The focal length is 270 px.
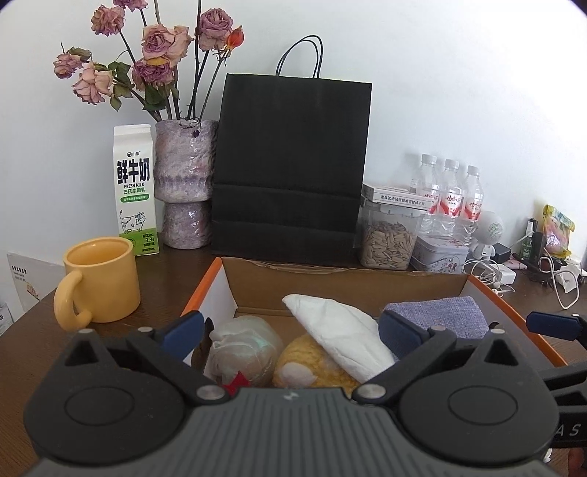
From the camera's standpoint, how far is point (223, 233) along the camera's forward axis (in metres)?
0.48

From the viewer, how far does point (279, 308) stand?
0.32 meters

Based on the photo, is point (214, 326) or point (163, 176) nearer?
point (214, 326)

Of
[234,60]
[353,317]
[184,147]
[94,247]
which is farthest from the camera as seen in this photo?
[234,60]

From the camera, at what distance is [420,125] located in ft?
1.66

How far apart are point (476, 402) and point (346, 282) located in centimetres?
26.2

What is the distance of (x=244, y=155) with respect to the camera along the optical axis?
43.6cm

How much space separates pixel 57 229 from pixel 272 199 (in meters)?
0.69

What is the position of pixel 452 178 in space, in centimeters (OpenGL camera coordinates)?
(35.3, 14.6, -51.4)

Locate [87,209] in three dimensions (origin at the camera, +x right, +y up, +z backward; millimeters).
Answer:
(-542, 95, -576)

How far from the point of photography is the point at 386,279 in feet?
1.01

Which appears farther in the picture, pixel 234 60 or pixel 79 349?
pixel 234 60

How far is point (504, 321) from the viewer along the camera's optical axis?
22.8cm

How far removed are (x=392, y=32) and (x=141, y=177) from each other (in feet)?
1.92

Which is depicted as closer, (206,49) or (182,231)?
(206,49)

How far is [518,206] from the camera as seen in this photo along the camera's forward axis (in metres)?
0.55

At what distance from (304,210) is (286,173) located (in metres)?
0.07

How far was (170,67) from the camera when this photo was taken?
1.041 ft

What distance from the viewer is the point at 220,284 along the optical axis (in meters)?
0.28

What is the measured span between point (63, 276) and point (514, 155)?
4.463 ft

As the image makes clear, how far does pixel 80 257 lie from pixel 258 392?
13.22 inches

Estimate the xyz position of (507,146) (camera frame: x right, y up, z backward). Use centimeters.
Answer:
(54.9, 25.0, -50.3)

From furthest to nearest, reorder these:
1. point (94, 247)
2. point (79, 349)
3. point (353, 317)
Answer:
point (94, 247) → point (353, 317) → point (79, 349)
